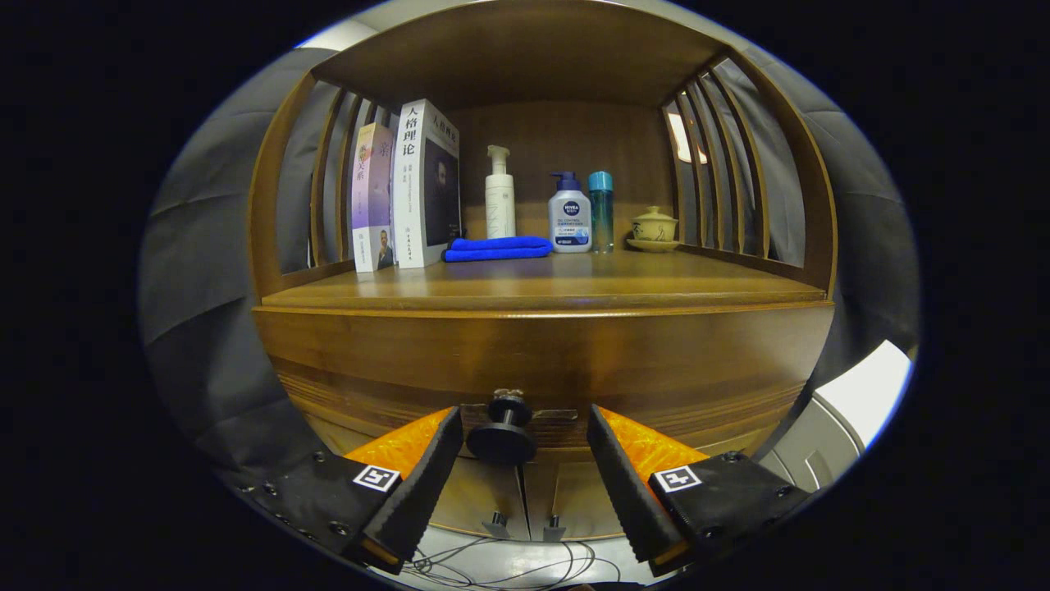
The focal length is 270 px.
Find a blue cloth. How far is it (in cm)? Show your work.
Pixel: (522, 247)
Endpoints: (444, 251), (552, 246)
Apparent span = √((552 − 444)² + (251 − 246)²) = 108 px
True span ≈ 13.4 cm
Depth = focal length × true span ÷ apparent span = 270 × 13.4 ÷ 108 = 33.5 cm
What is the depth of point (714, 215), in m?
0.297
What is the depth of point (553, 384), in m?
0.158
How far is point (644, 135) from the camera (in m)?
0.384
